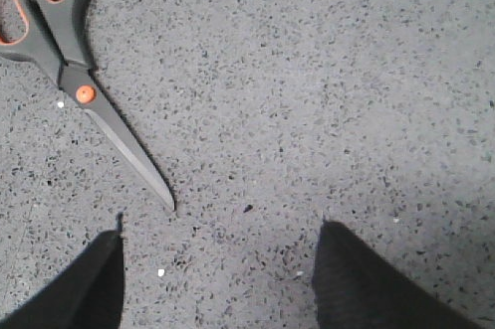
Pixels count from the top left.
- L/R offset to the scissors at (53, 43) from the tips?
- Best guess: 94 mm left.
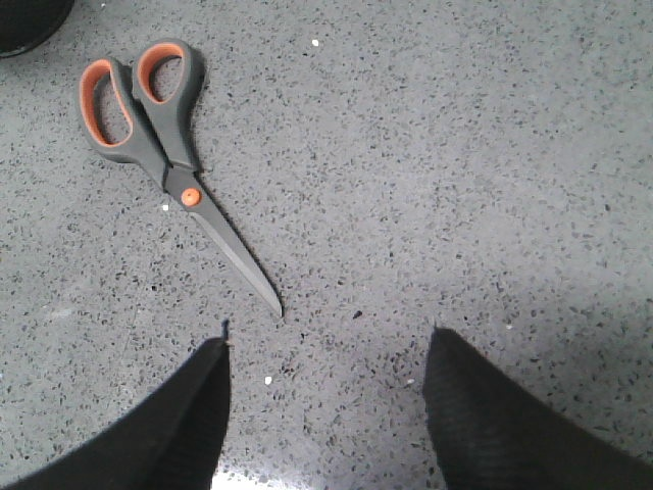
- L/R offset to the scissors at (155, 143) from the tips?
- Best guess: 95 mm left.
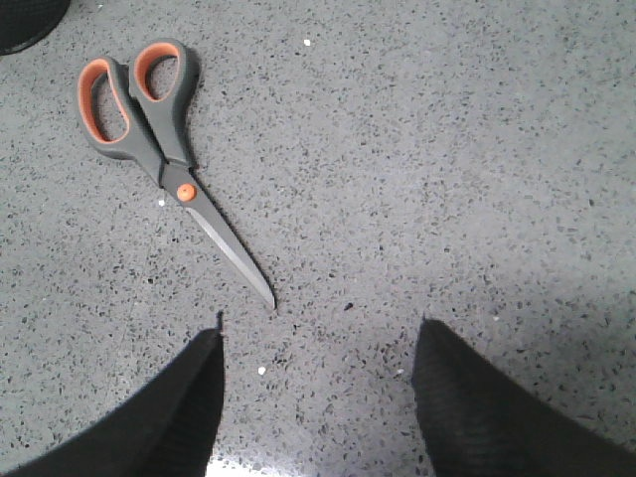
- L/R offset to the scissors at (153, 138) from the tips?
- Best guess: 95 mm left.
